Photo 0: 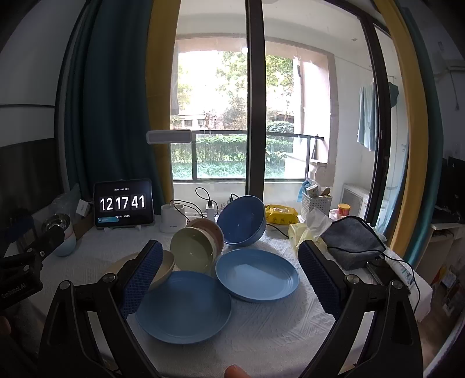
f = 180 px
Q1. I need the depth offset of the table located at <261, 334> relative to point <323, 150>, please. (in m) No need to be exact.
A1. -1.9 metres.

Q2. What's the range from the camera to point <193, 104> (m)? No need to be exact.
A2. 1.5 metres.

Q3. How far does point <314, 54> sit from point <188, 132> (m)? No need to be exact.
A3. 2.4 metres.

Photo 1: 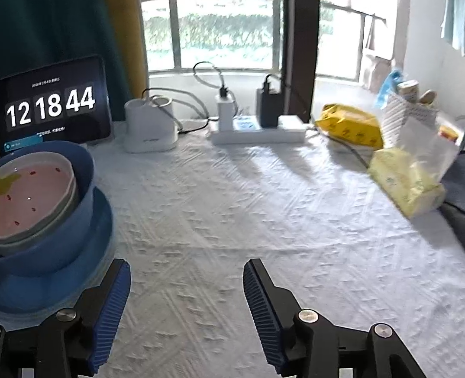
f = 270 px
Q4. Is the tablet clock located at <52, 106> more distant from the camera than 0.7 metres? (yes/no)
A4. No.

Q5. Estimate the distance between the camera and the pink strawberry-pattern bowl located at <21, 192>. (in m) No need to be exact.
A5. 0.2 metres.

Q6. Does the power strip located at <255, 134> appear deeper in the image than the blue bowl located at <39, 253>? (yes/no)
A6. Yes.

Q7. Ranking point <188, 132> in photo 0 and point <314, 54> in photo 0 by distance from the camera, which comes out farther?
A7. Point <314, 54> in photo 0.

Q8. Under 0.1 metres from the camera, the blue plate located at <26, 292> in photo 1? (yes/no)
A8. No.

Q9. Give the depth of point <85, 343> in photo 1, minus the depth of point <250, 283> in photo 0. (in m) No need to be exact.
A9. -0.3 metres.

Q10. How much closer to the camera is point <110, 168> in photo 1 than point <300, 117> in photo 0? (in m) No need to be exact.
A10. 1.7 metres.

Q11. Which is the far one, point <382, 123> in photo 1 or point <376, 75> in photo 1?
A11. Point <376, 75> in photo 1.

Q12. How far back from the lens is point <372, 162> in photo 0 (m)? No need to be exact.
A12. 1.9 metres.

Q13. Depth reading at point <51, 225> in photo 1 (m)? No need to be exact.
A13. 0.2 metres.

